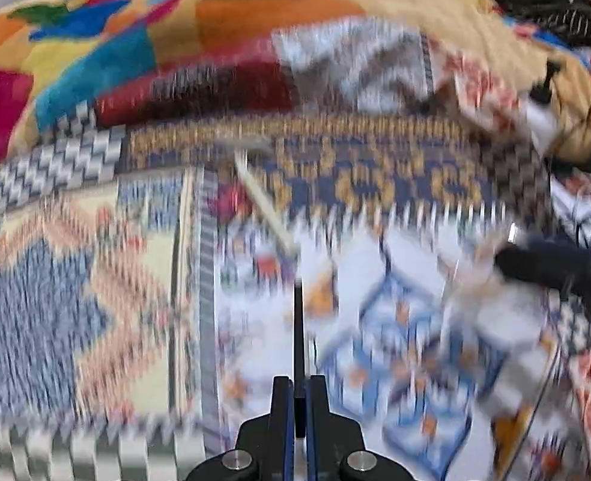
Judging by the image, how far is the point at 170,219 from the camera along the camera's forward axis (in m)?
0.23

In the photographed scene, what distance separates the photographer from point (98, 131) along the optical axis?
360 millimetres

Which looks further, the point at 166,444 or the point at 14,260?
the point at 14,260

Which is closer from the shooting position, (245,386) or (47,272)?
(245,386)

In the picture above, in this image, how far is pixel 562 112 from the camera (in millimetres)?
392

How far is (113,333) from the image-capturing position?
0.18 m

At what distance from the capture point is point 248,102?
36.9 cm

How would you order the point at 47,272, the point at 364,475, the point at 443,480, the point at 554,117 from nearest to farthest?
the point at 364,475 → the point at 443,480 → the point at 47,272 → the point at 554,117

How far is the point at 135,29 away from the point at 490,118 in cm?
37.8

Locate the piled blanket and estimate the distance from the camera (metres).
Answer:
(109, 46), 0.339 metres

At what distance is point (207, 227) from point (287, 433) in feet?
0.53

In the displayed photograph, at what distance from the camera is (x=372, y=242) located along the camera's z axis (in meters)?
0.22

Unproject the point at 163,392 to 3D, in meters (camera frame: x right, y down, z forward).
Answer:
(-0.067, 0.074, 0.163)

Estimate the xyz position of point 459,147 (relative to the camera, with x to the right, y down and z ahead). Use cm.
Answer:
(13.9, -8.4, 28.9)

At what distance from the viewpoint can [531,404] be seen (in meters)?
0.16

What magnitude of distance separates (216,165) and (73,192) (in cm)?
11.6

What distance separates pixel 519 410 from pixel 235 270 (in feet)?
0.59

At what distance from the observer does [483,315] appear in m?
0.19
